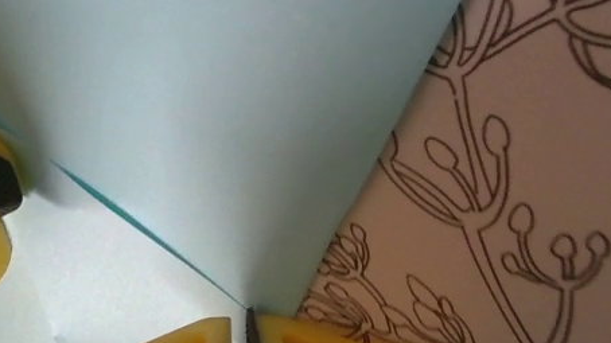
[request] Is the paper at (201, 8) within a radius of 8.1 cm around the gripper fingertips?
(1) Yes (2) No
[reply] 1
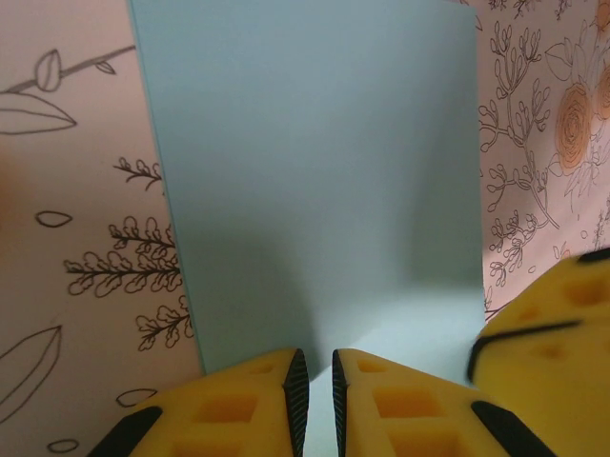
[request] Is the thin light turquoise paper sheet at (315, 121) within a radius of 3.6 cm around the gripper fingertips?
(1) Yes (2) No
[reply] 2
